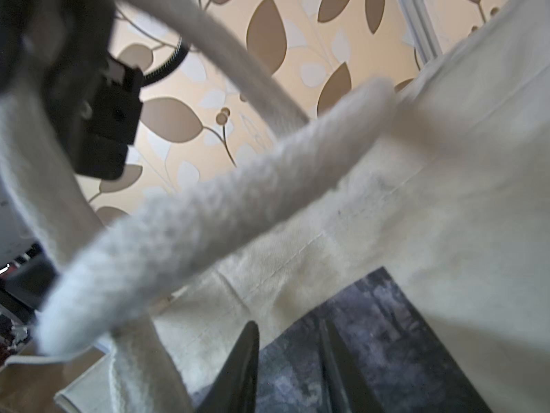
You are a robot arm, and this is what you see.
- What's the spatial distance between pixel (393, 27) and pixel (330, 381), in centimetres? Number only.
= 71.9
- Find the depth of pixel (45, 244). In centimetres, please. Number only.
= 7.7
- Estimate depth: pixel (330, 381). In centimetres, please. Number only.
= 7.3
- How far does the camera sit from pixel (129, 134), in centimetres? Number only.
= 14.2
